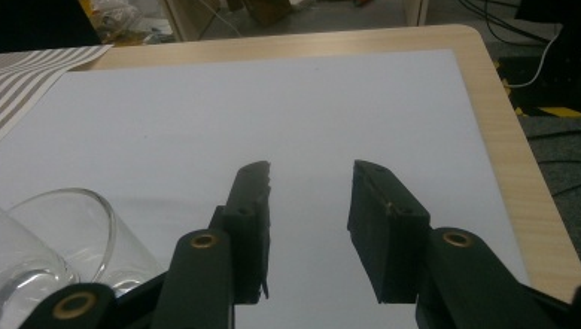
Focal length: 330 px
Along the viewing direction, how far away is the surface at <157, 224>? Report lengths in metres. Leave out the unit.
0.233
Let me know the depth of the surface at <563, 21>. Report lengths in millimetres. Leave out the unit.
1154
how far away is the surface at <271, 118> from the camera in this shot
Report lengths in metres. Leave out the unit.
0.291
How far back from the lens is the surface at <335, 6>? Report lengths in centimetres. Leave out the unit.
191.2
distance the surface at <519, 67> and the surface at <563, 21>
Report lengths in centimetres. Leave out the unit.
19.4
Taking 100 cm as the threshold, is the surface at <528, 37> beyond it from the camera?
Yes.
